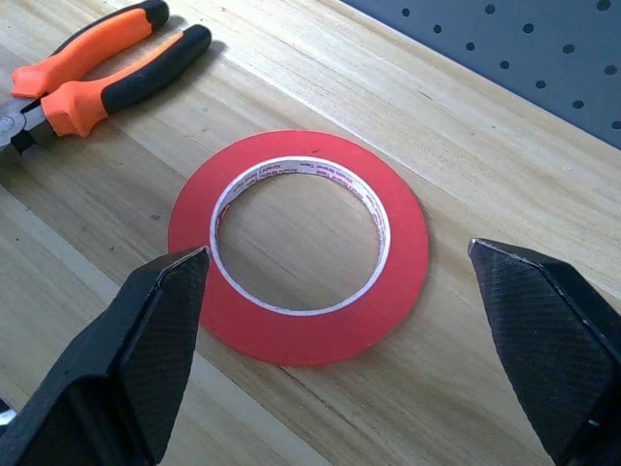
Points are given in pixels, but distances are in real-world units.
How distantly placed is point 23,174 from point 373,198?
172 mm

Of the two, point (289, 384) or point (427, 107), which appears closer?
point (289, 384)

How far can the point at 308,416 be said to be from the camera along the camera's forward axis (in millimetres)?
144

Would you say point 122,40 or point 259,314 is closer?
point 259,314

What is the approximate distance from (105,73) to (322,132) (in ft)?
0.426

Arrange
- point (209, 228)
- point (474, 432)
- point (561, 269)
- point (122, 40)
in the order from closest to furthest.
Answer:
point (561, 269)
point (474, 432)
point (209, 228)
point (122, 40)

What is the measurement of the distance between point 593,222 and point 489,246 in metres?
0.157

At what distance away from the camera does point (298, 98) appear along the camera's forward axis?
230 mm

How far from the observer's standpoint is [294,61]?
0.809 feet

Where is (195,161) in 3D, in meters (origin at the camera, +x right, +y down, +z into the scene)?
(-0.058, -0.036, 0.197)

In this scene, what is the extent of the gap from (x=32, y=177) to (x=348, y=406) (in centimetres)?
18.1

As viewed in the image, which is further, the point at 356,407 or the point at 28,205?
the point at 28,205

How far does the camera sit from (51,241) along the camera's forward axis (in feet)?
0.555

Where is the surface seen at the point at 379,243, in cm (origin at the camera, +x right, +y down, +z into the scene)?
(3.5, 0.6, 18.4)

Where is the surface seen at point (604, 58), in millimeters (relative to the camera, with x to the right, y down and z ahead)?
(165, -96, 211)

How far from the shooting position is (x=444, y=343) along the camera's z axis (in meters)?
0.161

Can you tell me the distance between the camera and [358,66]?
251mm

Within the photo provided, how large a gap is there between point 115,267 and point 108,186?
0.044 m

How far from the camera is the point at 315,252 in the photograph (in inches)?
7.00

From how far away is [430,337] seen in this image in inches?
6.37

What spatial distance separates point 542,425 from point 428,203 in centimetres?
13.8

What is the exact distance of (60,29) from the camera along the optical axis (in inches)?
9.46

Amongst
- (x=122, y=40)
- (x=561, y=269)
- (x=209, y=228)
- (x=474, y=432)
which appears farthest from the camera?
(x=122, y=40)
